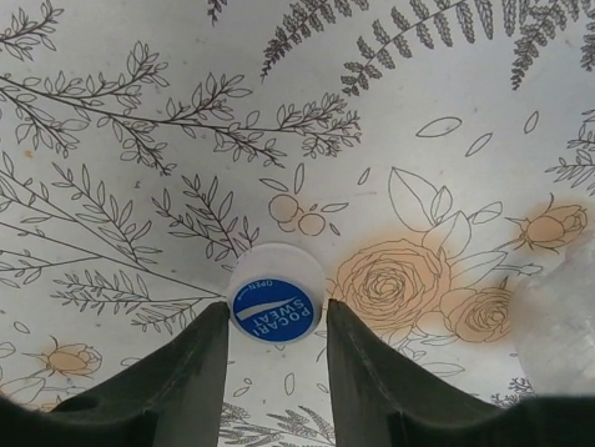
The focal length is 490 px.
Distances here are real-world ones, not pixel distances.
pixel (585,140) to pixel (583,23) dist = 3.4 cm
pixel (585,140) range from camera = 14.4 cm
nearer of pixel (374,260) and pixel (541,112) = Pixel (541,112)
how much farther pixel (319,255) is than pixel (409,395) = 8.1 cm
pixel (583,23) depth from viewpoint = 12.7 cm
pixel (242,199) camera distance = 14.5 cm
